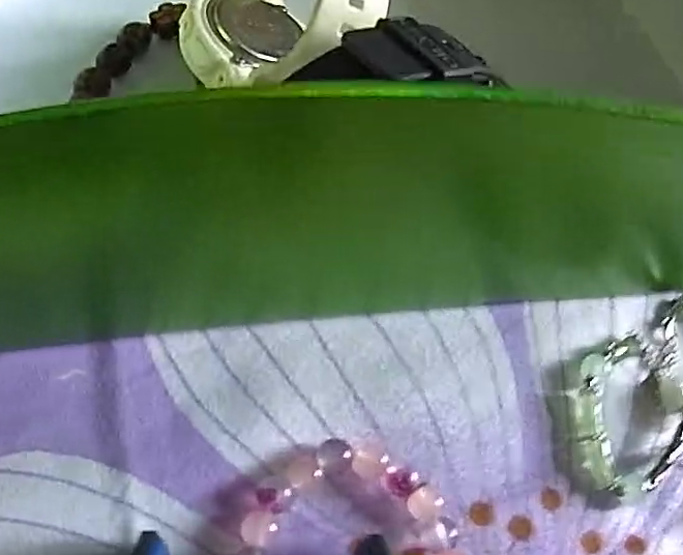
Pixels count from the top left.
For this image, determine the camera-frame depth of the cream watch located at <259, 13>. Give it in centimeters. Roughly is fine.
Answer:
17 centimeters
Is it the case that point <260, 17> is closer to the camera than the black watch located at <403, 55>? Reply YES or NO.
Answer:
NO
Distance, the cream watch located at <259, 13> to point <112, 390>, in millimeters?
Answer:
114 millimeters
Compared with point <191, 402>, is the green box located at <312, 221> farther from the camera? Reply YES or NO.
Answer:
NO
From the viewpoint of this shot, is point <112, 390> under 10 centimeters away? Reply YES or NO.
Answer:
NO
